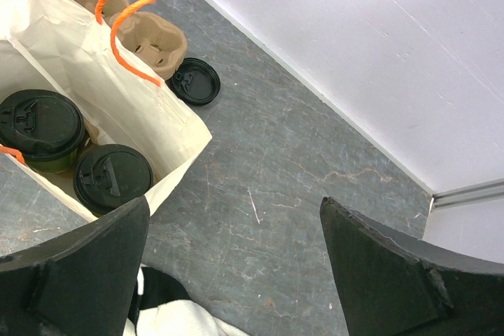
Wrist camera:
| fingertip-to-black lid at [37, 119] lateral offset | left: 22 cm |
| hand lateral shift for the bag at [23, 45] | left: 21 cm |
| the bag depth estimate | 29 cm |
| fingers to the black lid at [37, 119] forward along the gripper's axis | 18 cm |
